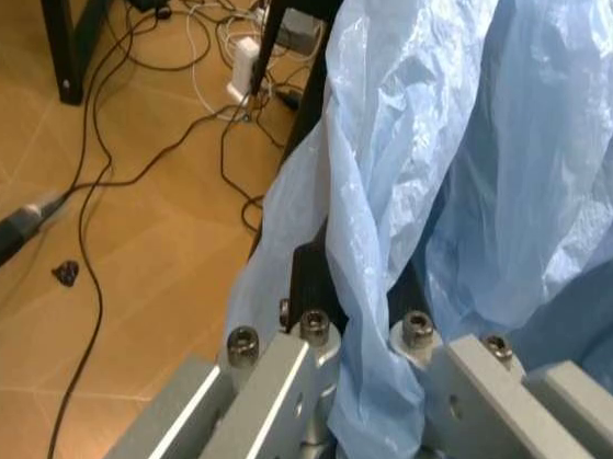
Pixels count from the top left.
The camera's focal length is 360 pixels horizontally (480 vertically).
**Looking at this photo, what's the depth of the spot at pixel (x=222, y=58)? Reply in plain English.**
142.6 centimeters from the camera.

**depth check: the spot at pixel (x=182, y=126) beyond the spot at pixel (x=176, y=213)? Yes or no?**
Yes.

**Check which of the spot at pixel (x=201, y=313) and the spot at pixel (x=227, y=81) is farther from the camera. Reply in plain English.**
The spot at pixel (x=227, y=81) is further away.

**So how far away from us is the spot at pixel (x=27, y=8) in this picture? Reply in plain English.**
Approximately 123.9 centimeters.

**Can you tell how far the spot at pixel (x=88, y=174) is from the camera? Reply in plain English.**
Its depth is about 100.3 centimeters.

